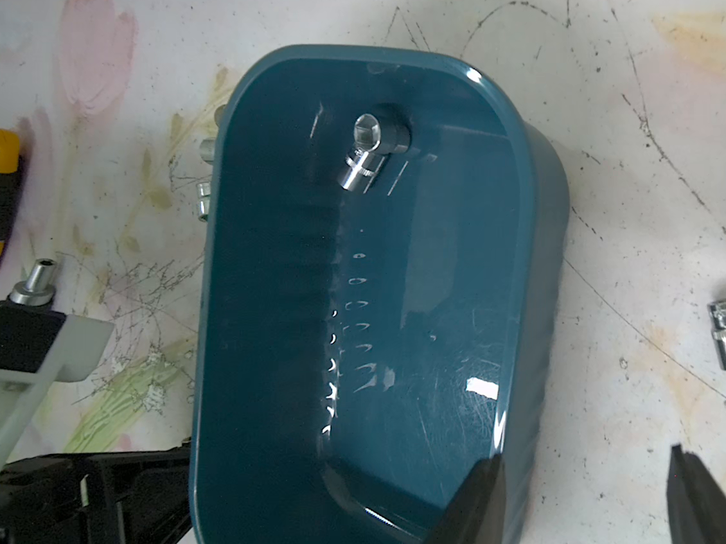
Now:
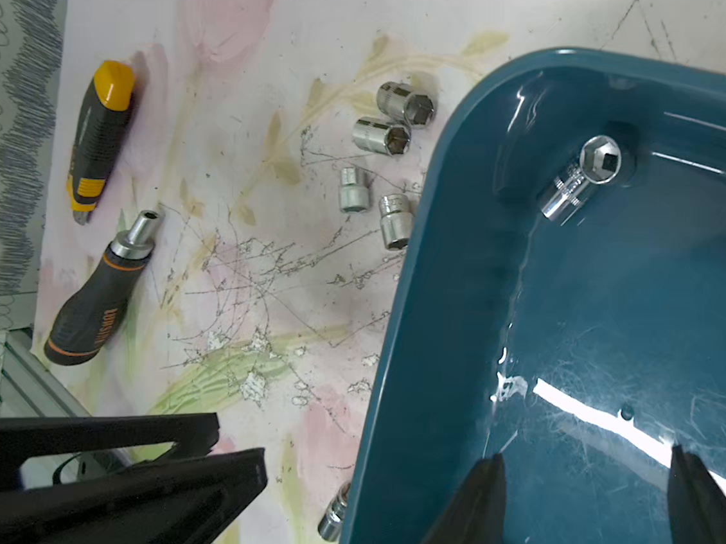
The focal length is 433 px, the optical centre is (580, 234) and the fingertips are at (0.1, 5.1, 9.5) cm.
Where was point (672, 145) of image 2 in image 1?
[436, 116]
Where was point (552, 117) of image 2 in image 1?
[331, 106]
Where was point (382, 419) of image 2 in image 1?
[210, 363]
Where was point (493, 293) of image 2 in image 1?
[316, 260]
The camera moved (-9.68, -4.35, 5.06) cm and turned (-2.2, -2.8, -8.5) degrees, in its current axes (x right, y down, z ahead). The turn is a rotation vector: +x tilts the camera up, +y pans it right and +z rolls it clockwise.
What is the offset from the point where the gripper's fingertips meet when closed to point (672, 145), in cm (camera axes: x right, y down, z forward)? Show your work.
In image 1: (436, 116)
Lens distortion: small
With the camera's turn undone = (436, 116) rotated by (2.2, 2.8, 8.5) degrees = (478, 81)
Parallax in x = 478 - 672 = -194 px
Pixels from centre = 478 - 580 = -102 px
Depth = (focal length × move right - pixels from centre × move ahead) / parallax = (433 × (-9.68) - (-102) × 5.06) / (-194) = (-4191.44 - (-516.12)) / (-194) = -3675.32 / (-194) = 18.9 cm
Right of the camera ≈ 4.0 cm
Down from the camera ≈ -3.6 cm
Offset = (right, down, depth) - fingertips = (4.0, -3.6, 18.9) - (0.1, 5.1, 9.5) = (3.9, -8.7, 9.4) cm
Between the fingers? no
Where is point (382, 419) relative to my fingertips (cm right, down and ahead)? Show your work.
In image 1: (210, 363)
Lens distortion: small
With the camera's turn undone = (210, 363) rotated by (2.2, 2.8, 8.5) degrees = (235, 289)
Parallax in x = 235 - 382 = -147 px
Pixels from centre = 235 - 580 = -345 px
Depth = (focal length × move right - pixels from centre × move ahead) / parallax = (433 × (-9.68) - (-345) × 5.06) / (-147) = (-4191.44 - (-1745.7)) / (-147) = -2445.74 / (-147) = 16.6 cm
Right of the camera ≈ -7.6 cm
Down from the camera ≈ 6.6 cm
Offset = (right, down, depth) - fingertips = (-7.6, 6.6, 16.6) - (0.1, 5.1, 9.5) = (-7.7, 1.5, 7.1) cm
Between the fingers? no
